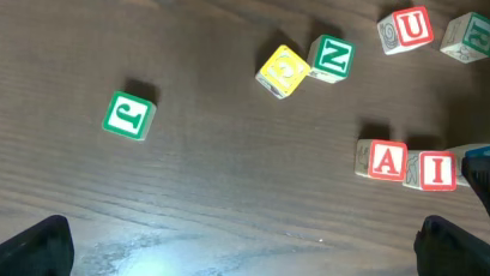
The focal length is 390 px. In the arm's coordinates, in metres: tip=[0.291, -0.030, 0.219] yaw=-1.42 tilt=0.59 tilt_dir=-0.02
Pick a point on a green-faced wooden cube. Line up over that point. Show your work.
Green-faced wooden cube: at (330, 57)
Where the gripper would land: (206, 176)
Error right in the picture: about 0.094 m
Error up in the picture: about 0.096 m
Picture right, in the arm's axes = (cos(yaw), sin(yaw)) = (cos(-1.42), sin(-1.42)) = (0.150, -0.989)
Picture up, in the arm's axes = (-sin(yaw), cos(yaw)) = (0.989, 0.150)
Move = error right * picture right + error up * picture up = 0.094 * (0.150, -0.989) + 0.096 * (0.989, 0.150) = (0.109, -0.079) m
Target = tip + move = (0.291, -0.030) + (0.109, -0.079) = (0.400, -0.109) m
Length of the move = sqrt(0.109^2 + (-0.079)^2) = 0.135 m
Lined up to begin with (within 0.02 m)? 0.135 >= 0.02, so no
